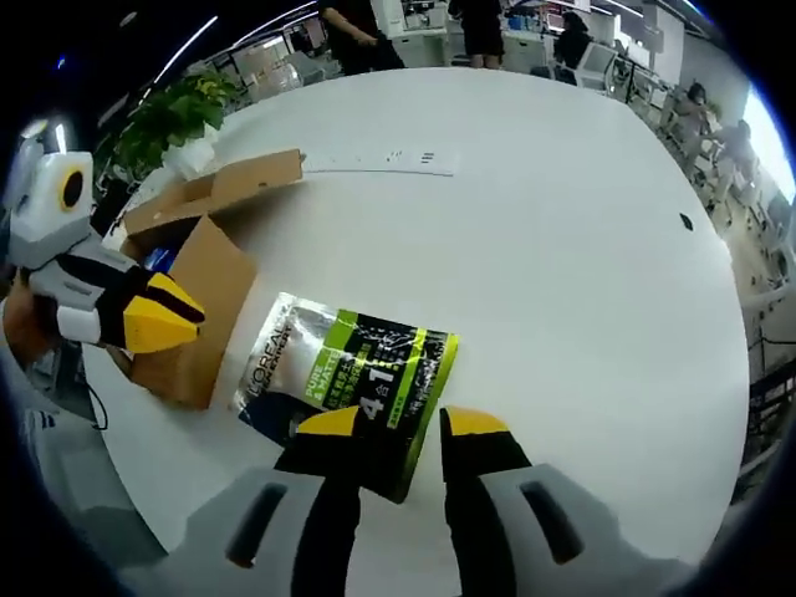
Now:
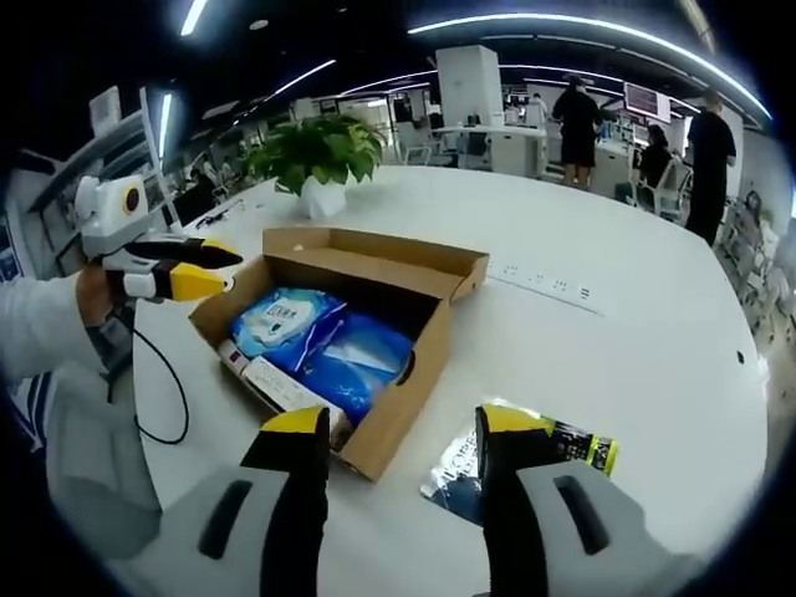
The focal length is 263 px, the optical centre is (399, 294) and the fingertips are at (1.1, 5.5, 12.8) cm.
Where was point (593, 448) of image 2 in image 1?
[418, 349]
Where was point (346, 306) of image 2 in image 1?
[168, 252]
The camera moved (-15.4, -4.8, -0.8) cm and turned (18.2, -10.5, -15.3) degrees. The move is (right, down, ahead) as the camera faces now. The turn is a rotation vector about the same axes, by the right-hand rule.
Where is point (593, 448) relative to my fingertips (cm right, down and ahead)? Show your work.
Same point in image 1: (418, 349)
Lens distortion: too large to triangulate
Depth by eye ≈ 16.0 cm
Right of the camera ≈ 18.0 cm
Down from the camera ≈ 14.3 cm
Offset = (right, down, depth) − fingertips = (18.0, 14.3, 16.0) − (1.1, 5.5, 12.8) = (16.9, 8.8, 3.2) cm
Between the fingers? no
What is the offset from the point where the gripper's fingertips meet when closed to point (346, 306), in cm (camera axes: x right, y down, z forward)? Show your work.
Same point in image 1: (168, 252)
Lens distortion: too large to triangulate
Depth by eye ≈ 28.1 cm
Right of the camera = (x − centre x) × depth / focal length = (346 − 399) × 28.1 / 263 = -5.7 cm
Down from the camera = (y − centre y) × depth / focal length = (306 − 294) × 28.1 / 263 = 1.3 cm
Offset = (right, down, depth) − fingertips = (-5.7, 1.3, 28.1) − (1.1, 5.5, 12.8) = (-6.8, -4.2, 15.3) cm
Between the fingers? no
